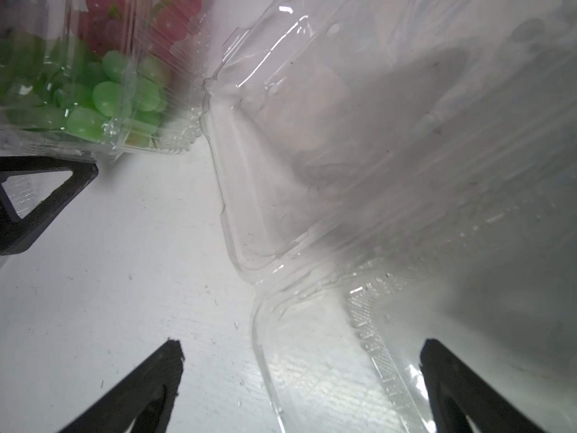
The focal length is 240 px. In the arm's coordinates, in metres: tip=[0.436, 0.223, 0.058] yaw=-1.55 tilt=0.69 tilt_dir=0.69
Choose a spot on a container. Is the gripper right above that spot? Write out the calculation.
Container: pixel (430, 139)
Going straight down, the gripper lands at: (338, 318)
Offset right in the image ≈ 0.047 m
Offset up in the image ≈ 0.085 m
Image right, in the arm's axes = (cos(yaw), sin(yaw)) = (cos(-1.55), sin(-1.55)) = (0.021, -1.000)
Image up, in the arm's axes = (-sin(yaw), cos(yaw)) = (1.000, 0.021)
Move = offset right · image right + offset up · image up = 0.047 · (0.021, -1.000) + 0.085 · (1.000, 0.021) = (0.086, -0.045) m
Goal = tip + move = (0.436, 0.223) + (0.086, -0.045) = (0.522, 0.178) m
Length of the move = √(0.086² + (-0.045)²) = 0.097 m
Lined up (within 0.02 m)? 0.097 ≥ 0.02, so no
